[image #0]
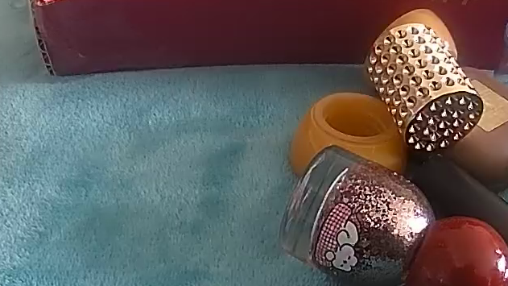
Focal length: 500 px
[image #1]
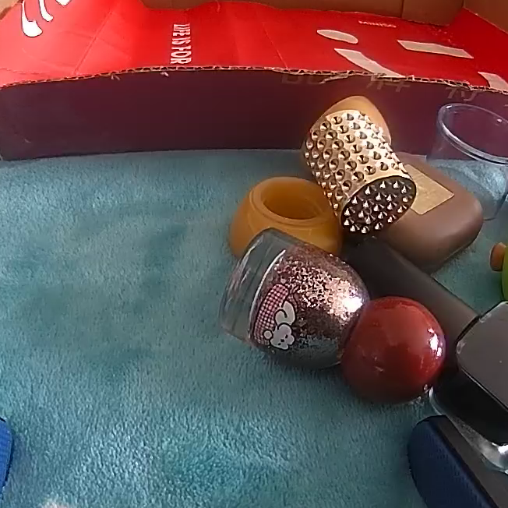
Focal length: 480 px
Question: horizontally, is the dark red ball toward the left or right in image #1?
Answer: Right.

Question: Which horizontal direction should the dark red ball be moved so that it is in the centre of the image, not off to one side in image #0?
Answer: Left.

